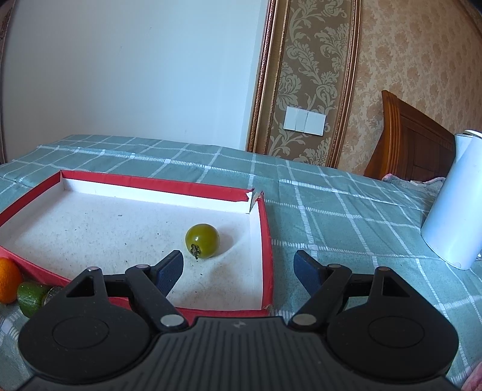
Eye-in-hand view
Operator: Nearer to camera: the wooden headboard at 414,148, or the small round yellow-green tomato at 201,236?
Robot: The nearer one is the small round yellow-green tomato.
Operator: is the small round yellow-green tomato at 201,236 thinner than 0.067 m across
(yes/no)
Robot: yes
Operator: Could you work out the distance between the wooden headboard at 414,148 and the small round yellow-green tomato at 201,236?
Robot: Roughly 47.5 in.
